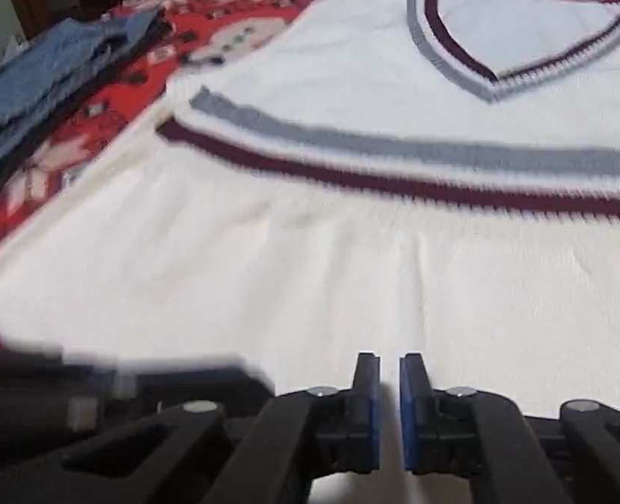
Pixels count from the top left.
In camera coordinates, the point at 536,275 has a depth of 7.4 inches.
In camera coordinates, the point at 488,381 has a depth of 6.4 inches.
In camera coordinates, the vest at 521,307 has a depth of 7.1 inches.
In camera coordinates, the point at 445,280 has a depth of 7.7 inches.
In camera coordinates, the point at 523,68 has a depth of 11.9 inches.
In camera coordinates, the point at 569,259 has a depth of 7.4 inches.
